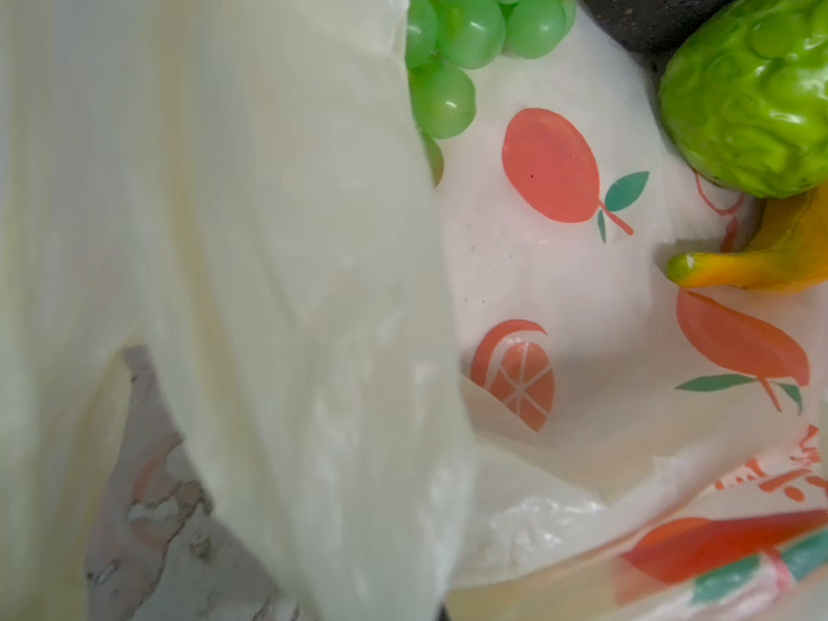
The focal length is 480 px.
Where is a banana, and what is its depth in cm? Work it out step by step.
Pixel: (787, 257)
Edges: (764, 207), (801, 290)
Span in the image = √((801 − 764)² + (290 − 207)²) = 91 px
Physical span ≈ 3.3 cm
Distance = focal length × physical span / span in the image = 480 × 3.3 / 91 = 17.4 cm
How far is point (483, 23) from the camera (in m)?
0.13
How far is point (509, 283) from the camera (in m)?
0.15
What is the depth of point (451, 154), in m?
0.15
